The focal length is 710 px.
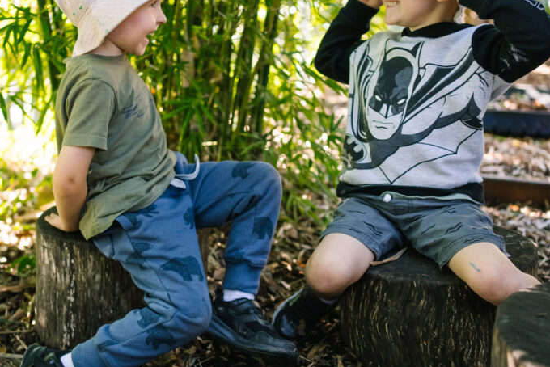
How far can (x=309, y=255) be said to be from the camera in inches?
108

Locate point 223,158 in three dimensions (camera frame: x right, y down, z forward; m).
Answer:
(-0.19, -0.10, 2.62)

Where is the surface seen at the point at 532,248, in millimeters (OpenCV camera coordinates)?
(683, 172, 1943)

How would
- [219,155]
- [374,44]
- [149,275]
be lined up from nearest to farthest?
1. [149,275]
2. [374,44]
3. [219,155]

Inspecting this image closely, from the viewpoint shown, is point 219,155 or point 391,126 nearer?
point 391,126

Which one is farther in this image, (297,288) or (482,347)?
(297,288)

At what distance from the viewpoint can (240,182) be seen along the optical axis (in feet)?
6.60

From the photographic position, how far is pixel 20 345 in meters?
2.10

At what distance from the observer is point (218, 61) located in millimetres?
2347

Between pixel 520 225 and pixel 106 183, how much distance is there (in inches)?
75.7

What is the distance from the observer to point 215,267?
2.53 m

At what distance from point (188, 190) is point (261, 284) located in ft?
2.01

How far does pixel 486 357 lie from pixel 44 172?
2.37 meters

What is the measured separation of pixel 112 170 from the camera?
70.2 inches

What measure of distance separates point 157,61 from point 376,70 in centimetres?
71

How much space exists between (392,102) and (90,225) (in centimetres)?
90

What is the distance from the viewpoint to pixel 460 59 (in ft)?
6.36

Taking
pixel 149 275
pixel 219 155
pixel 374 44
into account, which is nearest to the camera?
pixel 149 275

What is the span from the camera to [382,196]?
2.01 m

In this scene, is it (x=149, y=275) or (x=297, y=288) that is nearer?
(x=149, y=275)

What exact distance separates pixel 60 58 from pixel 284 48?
103cm

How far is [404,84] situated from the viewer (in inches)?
78.7

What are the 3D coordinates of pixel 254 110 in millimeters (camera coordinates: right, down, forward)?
(-79, -281, 2698)
